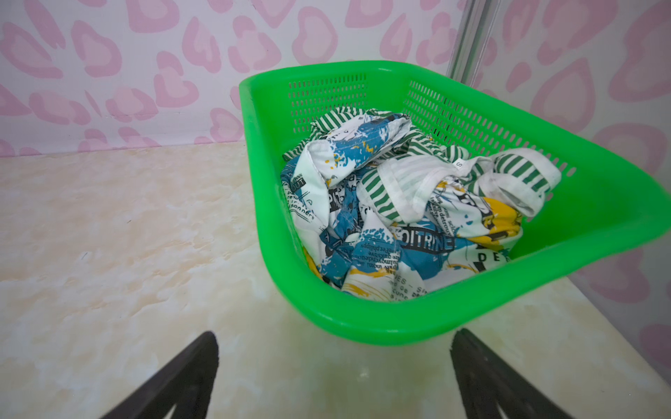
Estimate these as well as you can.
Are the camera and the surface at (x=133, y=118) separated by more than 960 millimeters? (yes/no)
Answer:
no
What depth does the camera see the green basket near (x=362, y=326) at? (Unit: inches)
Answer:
approx. 3.6 inches
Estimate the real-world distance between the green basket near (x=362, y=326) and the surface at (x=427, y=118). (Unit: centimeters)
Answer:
approx. 30.1 centimeters
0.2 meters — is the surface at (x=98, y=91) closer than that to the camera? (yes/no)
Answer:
no
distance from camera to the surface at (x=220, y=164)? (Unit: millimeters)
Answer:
approx. 348 millimeters
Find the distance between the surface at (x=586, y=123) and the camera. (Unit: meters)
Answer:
approx. 0.247 meters
